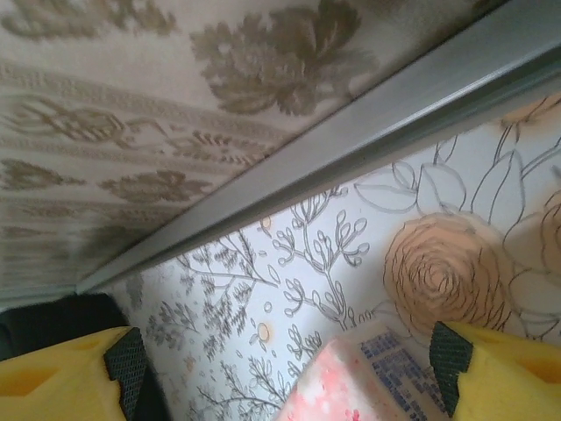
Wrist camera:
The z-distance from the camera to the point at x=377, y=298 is 0.121 meters.
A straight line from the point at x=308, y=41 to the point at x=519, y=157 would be 0.074 meters long.
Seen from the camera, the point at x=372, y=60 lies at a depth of 0.131 meters.
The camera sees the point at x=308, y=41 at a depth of 0.116 meters.
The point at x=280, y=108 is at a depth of 0.156 meters.
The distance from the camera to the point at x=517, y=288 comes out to 0.088 meters.
